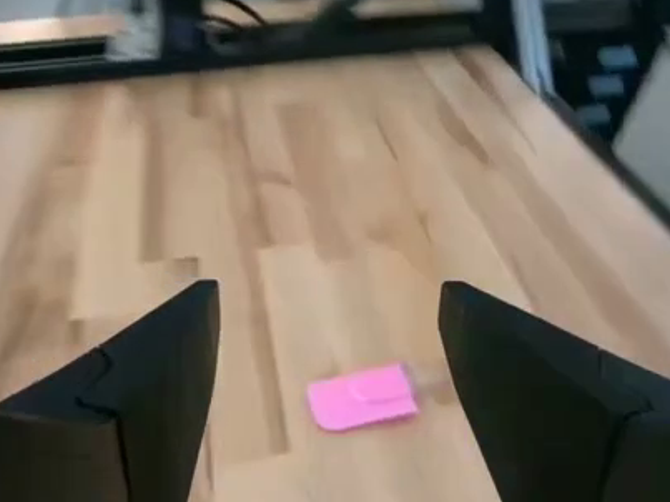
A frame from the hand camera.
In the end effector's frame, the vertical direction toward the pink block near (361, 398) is down.
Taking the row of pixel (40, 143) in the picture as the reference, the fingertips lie below it.
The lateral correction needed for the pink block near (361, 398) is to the right.
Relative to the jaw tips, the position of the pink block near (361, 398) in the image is lower.
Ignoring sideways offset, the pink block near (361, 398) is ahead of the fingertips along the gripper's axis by 6.3 in.
